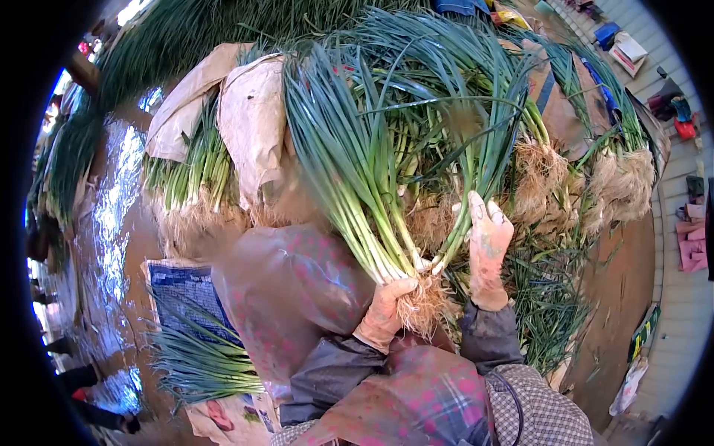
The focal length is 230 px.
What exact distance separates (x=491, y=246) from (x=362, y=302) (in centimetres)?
21.9

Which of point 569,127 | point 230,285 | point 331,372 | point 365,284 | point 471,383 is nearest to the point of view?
point 471,383

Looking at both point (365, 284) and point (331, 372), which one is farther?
point (365, 284)

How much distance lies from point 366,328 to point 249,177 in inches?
15.94

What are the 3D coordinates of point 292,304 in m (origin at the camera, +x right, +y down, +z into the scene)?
(-0.123, 0.109, 0.314)

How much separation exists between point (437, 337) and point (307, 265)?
0.998 feet

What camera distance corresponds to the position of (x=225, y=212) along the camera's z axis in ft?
1.706

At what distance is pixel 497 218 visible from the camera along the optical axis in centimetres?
28.8

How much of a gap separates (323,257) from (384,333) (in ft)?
0.511

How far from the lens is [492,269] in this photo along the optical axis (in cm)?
28.3

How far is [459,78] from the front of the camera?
1.149 feet

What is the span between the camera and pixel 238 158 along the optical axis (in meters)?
0.491

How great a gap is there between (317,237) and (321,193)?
0.096 meters

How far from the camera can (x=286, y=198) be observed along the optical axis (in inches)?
20.09

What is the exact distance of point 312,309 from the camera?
329 millimetres

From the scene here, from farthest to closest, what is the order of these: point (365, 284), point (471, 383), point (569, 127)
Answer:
point (569, 127)
point (365, 284)
point (471, 383)

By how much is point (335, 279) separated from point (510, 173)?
1.487 ft

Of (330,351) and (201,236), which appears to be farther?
(201,236)

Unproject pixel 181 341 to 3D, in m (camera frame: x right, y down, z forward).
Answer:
(-0.800, 0.455, 0.609)

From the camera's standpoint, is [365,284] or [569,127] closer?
[365,284]

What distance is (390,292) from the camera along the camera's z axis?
1.060 ft

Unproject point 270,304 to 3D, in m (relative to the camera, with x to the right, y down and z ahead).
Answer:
(-0.150, 0.105, 0.295)

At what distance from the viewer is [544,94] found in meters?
0.439
